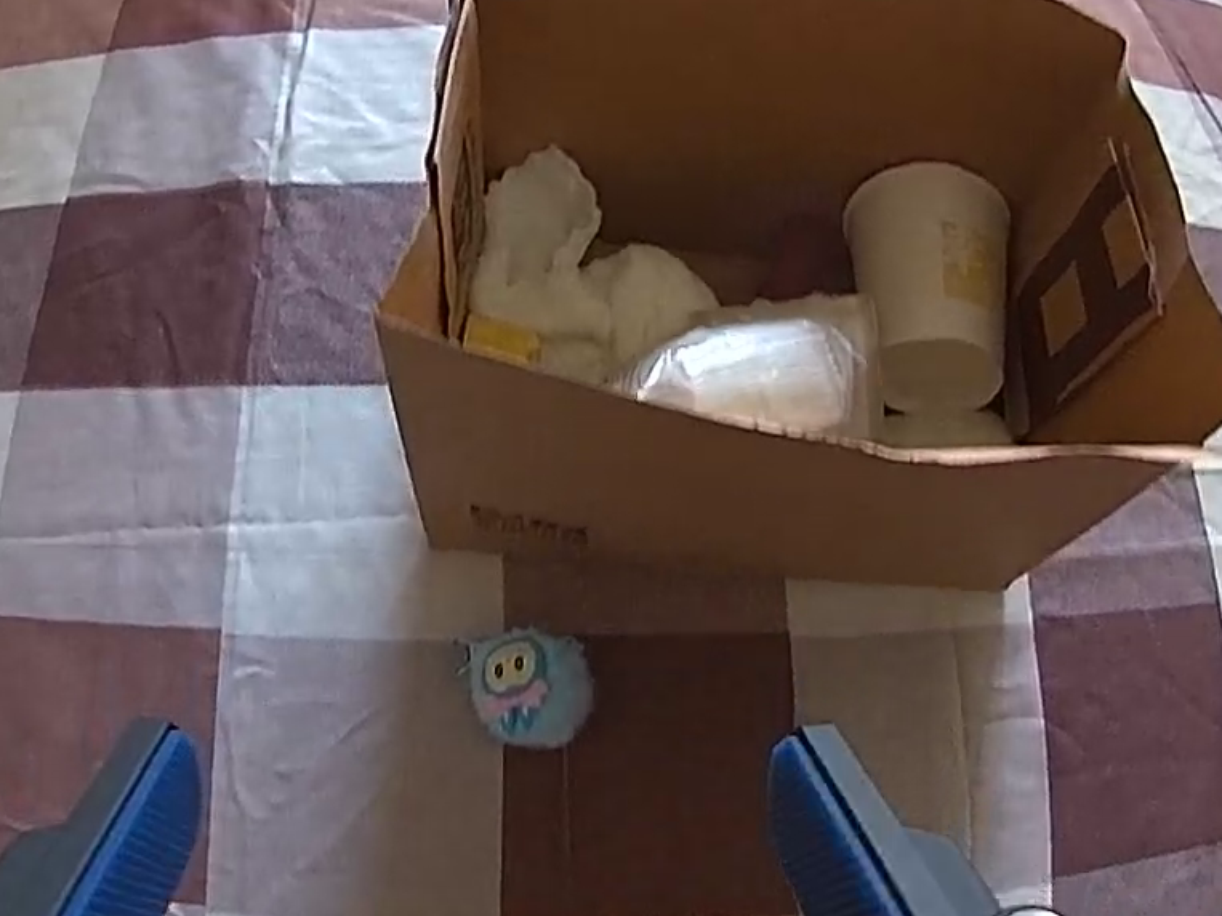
### Sorting by position in the frame with the highest in the image listed first, which of the fluffy blue pom-pom or the beige paper cup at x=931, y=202 comes first?
[A] the beige paper cup
[B] the fluffy blue pom-pom
[A]

### A person stands across from the camera looking straight at it. To that person, is the beige paper cup on the right or left side of the fluffy blue pom-pom?
[A] left
[B] right
[A]

### Nudge the fluffy blue pom-pom a little leftward in the picture: are the beige paper cup and the fluffy blue pom-pom then closer together or further apart?
[A] closer together
[B] further apart
[B]

